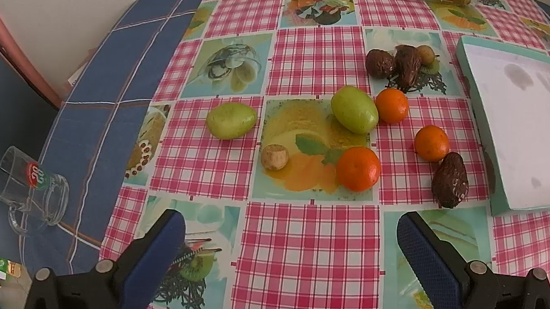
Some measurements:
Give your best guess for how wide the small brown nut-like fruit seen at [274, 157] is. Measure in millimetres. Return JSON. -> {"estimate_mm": 27}
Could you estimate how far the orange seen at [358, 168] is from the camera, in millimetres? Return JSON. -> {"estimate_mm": 210}
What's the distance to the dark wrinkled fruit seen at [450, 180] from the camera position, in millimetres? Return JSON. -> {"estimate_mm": 190}
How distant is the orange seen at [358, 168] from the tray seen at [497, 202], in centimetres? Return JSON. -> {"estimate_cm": 14.9}
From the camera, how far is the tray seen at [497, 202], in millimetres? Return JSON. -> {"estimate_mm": 179}
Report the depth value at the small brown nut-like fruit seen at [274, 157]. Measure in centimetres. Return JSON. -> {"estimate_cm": 23.6}
